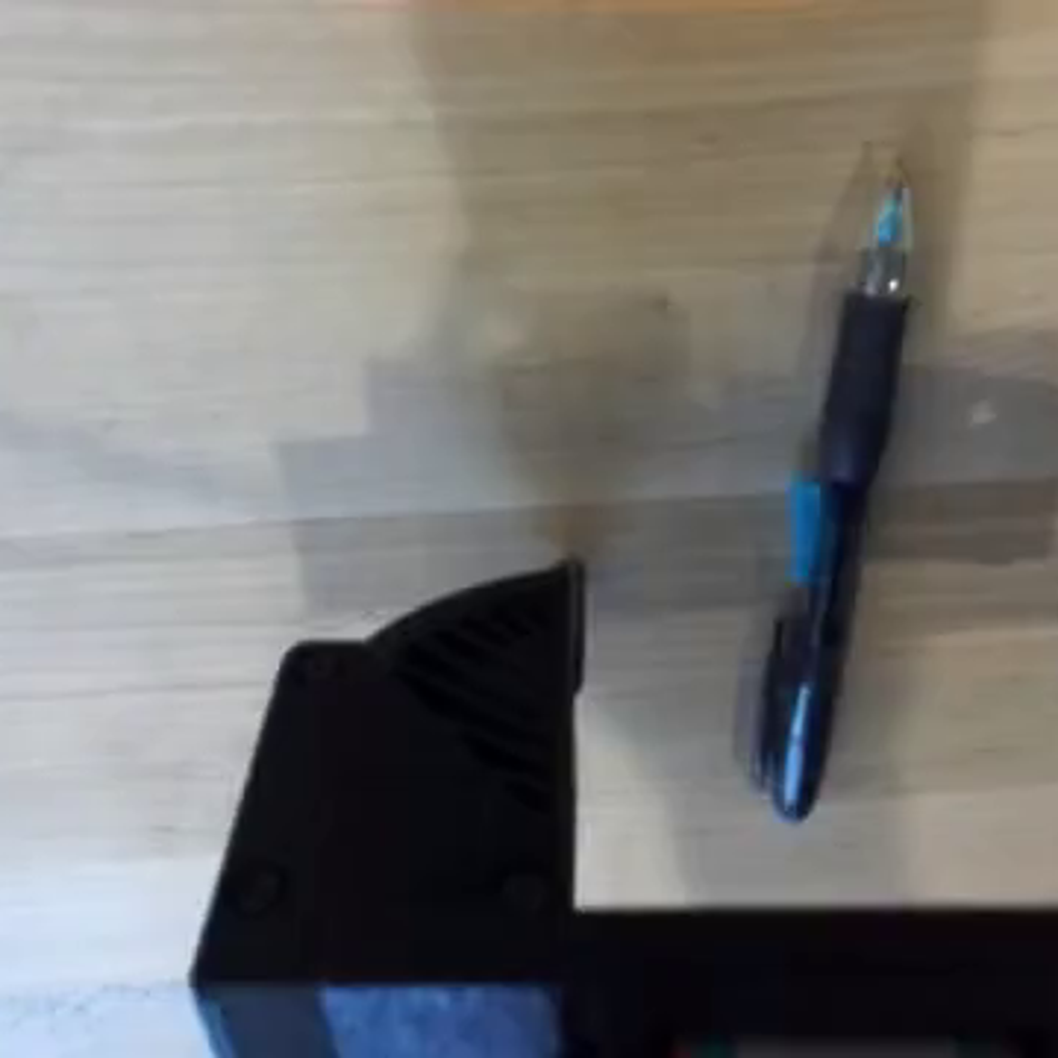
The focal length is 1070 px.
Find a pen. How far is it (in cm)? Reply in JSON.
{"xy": [809, 648], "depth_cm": 21.2}
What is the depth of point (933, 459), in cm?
20.1
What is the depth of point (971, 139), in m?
0.169
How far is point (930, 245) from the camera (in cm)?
17.7
